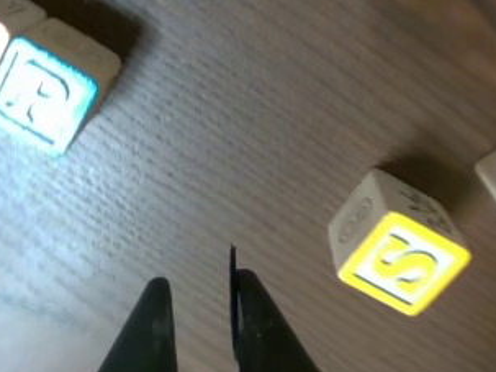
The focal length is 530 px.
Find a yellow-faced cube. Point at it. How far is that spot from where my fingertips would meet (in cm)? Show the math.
Where the fingertips would meet: pixel (185, 317), depth ≈ 9.5 cm
Yellow-faced cube: pixel (396, 241), depth ≈ 16.3 cm
Ahead = object depth − fingertip depth = 16.3 − 9.5 = 6.8 cm
Right of the fingertips ≈ 6.5 cm
Down from the fingertips ≈ 0.2 cm
Distance = √(ahead² + right² + down²) = √(6.8² + 6.5² + 0.2²) = 9.4 cm
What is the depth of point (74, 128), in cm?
16.2
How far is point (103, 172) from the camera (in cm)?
20.1
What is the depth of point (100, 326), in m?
0.230
